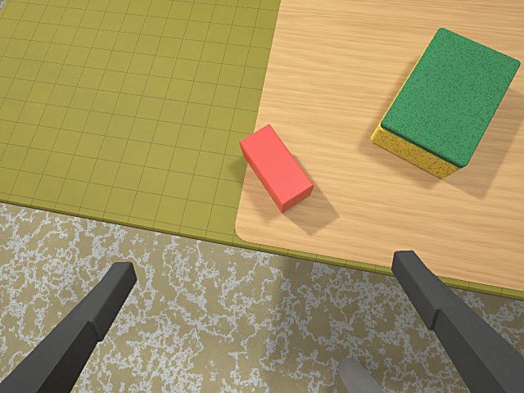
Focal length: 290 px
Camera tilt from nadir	15 degrees
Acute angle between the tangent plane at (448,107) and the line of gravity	90 degrees
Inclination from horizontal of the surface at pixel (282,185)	0 degrees
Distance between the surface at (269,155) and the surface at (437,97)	146 millimetres
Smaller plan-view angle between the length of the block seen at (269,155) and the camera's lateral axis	58 degrees
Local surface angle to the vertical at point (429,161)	0 degrees
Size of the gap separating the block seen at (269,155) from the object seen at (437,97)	76 millimetres
